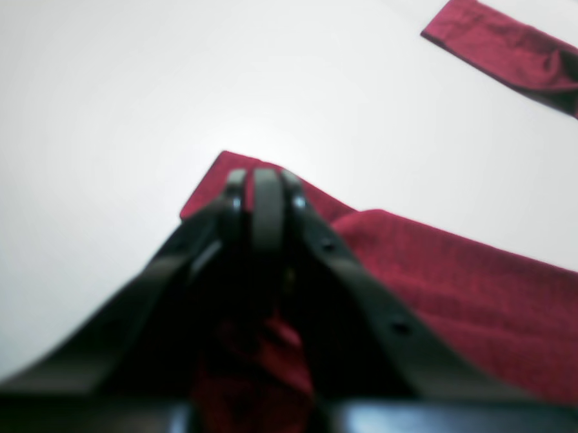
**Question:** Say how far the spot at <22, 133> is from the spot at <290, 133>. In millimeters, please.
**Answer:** 159 millimeters

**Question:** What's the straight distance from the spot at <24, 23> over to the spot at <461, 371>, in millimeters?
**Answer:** 306 millimeters

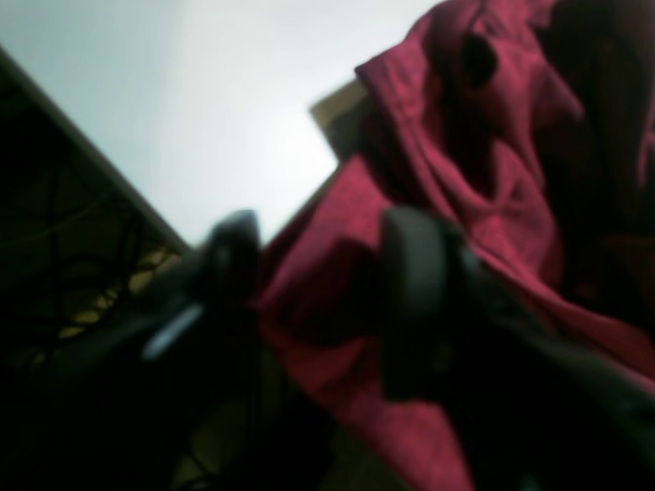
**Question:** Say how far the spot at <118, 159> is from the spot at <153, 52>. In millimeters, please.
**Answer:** 34 millimeters

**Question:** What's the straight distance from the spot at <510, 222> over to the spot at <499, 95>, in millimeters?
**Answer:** 41 millimeters

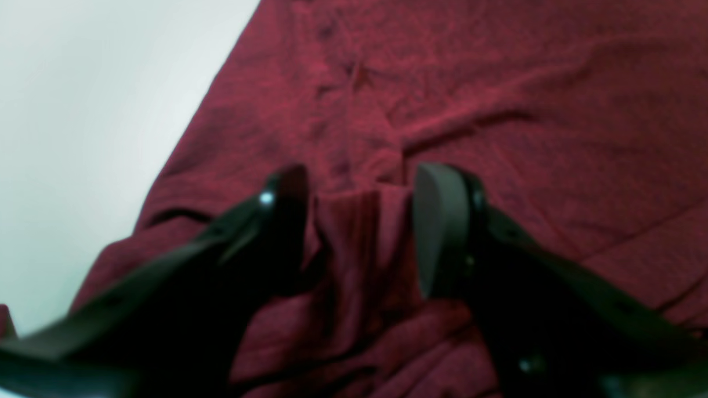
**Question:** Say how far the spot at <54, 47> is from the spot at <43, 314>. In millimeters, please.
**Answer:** 158 millimeters

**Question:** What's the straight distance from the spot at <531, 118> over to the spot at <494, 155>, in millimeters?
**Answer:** 31 millimeters

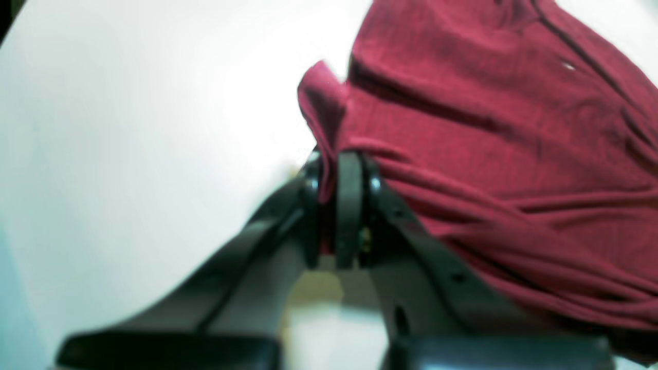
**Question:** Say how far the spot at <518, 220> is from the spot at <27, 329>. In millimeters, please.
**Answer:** 331 millimeters

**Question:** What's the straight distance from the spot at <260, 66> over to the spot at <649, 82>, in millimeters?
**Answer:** 409 millimeters

